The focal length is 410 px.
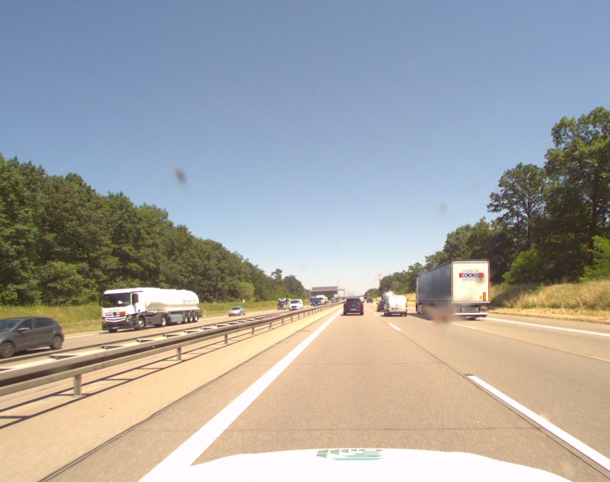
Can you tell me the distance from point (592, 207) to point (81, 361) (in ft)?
154

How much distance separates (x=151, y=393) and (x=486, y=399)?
5523mm

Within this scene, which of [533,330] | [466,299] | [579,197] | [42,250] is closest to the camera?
[533,330]

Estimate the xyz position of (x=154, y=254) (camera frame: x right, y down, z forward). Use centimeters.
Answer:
(-2704, 288, 7822)

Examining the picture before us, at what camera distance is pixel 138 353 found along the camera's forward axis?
27.0ft

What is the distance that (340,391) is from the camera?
649 cm

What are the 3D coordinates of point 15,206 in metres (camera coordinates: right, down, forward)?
(-31.74, -3.29, 49.54)

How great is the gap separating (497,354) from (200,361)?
787cm

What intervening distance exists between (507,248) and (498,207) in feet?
22.1

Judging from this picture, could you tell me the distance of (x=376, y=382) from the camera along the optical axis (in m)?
7.08

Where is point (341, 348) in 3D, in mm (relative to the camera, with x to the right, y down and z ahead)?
(1210, 3383, 12561)

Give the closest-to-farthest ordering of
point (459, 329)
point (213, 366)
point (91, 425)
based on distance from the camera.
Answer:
point (91, 425)
point (213, 366)
point (459, 329)

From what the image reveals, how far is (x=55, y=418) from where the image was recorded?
18.5 ft

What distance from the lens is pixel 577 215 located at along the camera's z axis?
36.0 metres

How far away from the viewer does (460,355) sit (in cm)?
1030

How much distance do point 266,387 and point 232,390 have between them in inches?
23.2

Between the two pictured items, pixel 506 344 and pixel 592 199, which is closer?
pixel 506 344

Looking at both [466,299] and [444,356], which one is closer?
[444,356]

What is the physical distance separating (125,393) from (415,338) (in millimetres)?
10842

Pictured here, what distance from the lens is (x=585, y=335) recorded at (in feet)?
48.1

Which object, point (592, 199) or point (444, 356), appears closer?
point (444, 356)

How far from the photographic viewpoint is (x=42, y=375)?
5838 mm

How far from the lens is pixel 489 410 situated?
5.06 m
